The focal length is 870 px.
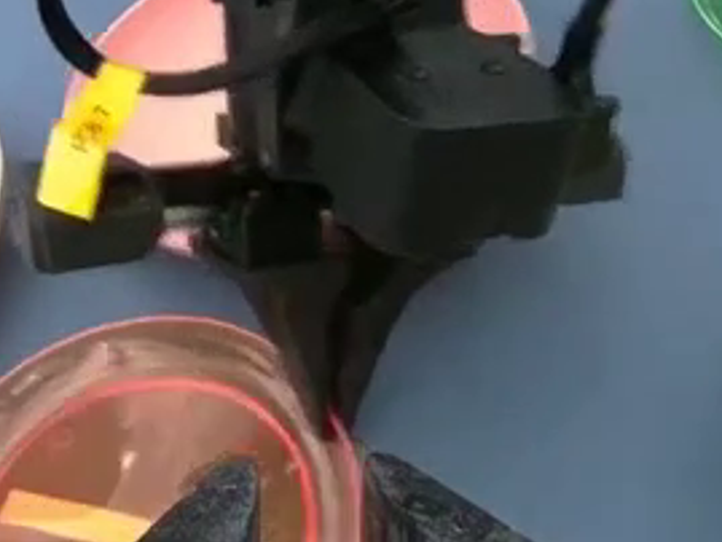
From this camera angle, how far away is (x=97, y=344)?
31.6 cm

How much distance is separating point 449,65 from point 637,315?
135mm

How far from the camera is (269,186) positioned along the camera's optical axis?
238mm

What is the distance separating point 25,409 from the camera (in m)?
0.302

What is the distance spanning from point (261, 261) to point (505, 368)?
0.102m

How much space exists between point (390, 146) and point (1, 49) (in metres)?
0.351

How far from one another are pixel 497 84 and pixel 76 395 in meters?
0.187

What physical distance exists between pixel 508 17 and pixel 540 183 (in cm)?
19.8

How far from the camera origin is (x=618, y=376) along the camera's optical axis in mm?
288

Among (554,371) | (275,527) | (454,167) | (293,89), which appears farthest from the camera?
(554,371)

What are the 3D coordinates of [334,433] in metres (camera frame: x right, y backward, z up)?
(-0.009, -0.278, -0.052)

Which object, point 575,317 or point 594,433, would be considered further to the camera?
point 575,317

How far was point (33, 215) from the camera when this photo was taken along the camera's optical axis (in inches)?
7.81

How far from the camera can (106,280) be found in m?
0.344

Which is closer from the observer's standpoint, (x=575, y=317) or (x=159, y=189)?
(x=159, y=189)

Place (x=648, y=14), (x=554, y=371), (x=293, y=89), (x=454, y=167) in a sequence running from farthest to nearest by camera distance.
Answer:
1. (x=648, y=14)
2. (x=554, y=371)
3. (x=293, y=89)
4. (x=454, y=167)

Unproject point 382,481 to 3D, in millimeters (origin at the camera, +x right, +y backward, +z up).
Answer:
(2, -97, -24)

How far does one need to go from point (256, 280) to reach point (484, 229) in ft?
0.237

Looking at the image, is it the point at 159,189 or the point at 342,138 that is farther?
the point at 159,189

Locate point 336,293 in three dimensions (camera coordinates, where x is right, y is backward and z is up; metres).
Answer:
(-0.008, -0.261, -0.007)

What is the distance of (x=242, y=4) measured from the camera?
0.747 ft

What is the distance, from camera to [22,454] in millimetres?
289

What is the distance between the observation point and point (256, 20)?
224 mm
